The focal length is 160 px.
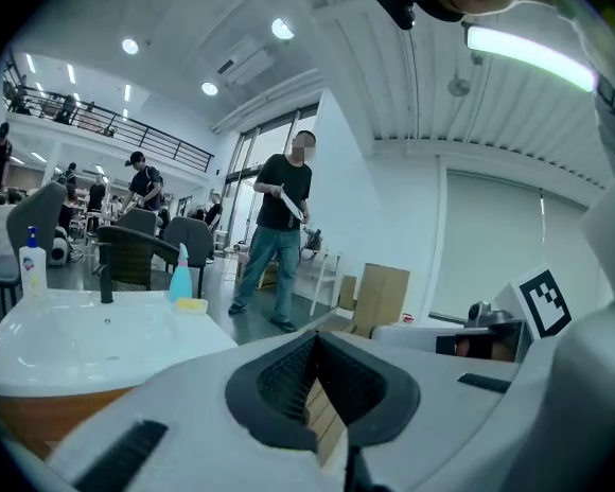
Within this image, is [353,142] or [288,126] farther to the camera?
[288,126]

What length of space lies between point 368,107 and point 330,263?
6.850 feet

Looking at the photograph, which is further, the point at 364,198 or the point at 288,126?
the point at 288,126

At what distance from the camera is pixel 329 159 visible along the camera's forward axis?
8.584ft

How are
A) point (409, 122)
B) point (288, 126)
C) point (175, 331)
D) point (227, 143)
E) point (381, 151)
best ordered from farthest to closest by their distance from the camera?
point (227, 143)
point (288, 126)
point (381, 151)
point (409, 122)
point (175, 331)

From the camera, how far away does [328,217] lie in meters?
2.498

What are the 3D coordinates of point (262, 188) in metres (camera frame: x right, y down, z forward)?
(-0.350, -0.449, 1.186)

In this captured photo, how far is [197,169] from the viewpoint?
4.808 m

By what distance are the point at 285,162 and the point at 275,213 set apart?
43.4 centimetres

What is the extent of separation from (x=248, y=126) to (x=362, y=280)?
5.788 metres

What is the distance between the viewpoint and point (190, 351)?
0.879ft

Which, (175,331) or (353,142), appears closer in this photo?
(175,331)

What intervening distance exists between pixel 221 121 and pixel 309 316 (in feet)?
21.390

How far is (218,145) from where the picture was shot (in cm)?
503.9

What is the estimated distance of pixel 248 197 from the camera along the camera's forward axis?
421.6 cm

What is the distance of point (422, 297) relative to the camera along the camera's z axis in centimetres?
171.0

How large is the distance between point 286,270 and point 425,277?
1.742 m

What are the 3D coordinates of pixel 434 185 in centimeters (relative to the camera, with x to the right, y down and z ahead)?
(173.2, -86.2, 177.0)

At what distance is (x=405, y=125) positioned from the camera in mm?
1662

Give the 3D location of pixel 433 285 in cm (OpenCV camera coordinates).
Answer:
(159.5, 49.7, 166.4)

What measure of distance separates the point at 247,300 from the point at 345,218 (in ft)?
5.722

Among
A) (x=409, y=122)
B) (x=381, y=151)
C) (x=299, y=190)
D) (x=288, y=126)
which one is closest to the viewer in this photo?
(x=299, y=190)

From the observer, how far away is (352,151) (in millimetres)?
2412
